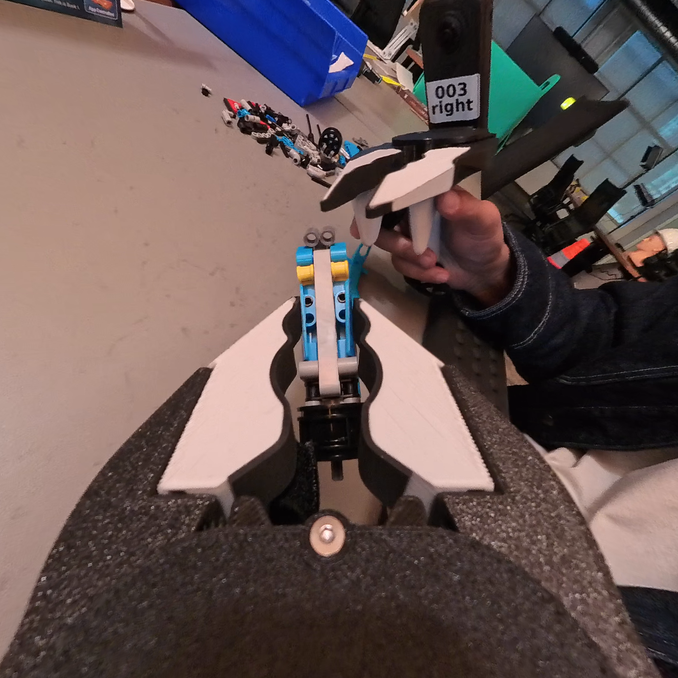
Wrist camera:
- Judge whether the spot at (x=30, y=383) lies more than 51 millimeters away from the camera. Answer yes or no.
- yes
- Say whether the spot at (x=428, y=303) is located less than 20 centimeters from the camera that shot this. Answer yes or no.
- no
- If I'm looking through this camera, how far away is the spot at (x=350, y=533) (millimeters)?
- 53 millimeters
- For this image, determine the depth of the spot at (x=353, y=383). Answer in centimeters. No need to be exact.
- 13 centimeters
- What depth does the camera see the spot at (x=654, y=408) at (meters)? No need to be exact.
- 0.30 meters
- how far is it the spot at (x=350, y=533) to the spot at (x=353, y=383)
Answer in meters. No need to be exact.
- 0.08 meters
